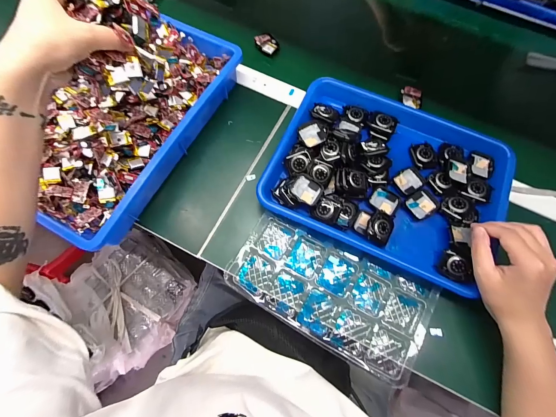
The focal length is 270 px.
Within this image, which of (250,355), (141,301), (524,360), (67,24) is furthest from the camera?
(141,301)

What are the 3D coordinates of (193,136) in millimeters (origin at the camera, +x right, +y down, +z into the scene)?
(-133, -113, 425)

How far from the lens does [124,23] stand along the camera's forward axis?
28.8 centimetres

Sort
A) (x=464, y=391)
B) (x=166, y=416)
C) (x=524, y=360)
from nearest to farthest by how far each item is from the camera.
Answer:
(x=166, y=416) < (x=524, y=360) < (x=464, y=391)

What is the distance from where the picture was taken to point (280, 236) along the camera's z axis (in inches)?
15.47

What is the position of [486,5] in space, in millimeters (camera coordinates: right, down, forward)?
(421, -409, 546)

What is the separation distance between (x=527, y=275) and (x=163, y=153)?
0.455 meters

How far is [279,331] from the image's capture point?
418 mm

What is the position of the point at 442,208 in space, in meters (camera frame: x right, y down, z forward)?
(0.234, 0.000, 0.384)

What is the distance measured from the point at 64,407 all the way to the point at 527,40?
89.7cm

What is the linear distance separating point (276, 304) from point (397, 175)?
0.259 metres

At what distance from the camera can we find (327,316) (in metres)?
0.364

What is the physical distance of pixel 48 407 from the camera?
7.32 inches

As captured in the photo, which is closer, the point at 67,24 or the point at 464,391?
the point at 67,24

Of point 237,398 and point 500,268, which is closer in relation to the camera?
point 237,398

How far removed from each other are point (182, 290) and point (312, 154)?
67.2 centimetres

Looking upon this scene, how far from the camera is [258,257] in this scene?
383mm

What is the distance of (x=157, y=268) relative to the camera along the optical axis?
0.873m

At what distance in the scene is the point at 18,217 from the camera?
256 millimetres

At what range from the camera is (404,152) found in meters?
0.421

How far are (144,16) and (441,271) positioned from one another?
0.470 m

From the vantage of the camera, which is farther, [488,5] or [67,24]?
[488,5]

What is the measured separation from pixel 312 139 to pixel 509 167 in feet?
0.940
